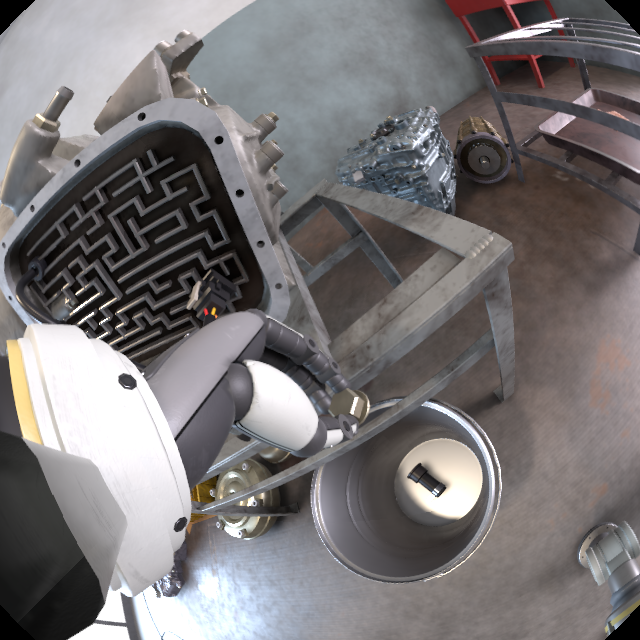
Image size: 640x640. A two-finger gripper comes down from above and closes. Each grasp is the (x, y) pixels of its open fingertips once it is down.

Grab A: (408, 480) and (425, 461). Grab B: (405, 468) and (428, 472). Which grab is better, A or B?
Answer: A

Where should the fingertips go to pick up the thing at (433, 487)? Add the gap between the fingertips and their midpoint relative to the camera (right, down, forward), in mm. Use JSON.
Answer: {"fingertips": [[422, 488], [437, 472]], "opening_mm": 50, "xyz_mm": [237, 346, 446]}

